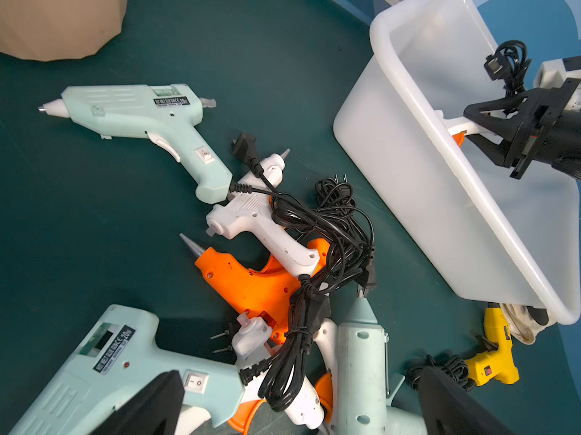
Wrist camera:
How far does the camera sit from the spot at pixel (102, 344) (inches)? 6.2 in
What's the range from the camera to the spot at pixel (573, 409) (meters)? 0.438 m
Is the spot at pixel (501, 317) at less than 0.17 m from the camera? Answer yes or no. no
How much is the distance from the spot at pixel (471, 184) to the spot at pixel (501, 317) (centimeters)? 27.0 cm
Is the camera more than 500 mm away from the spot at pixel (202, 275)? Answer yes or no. no
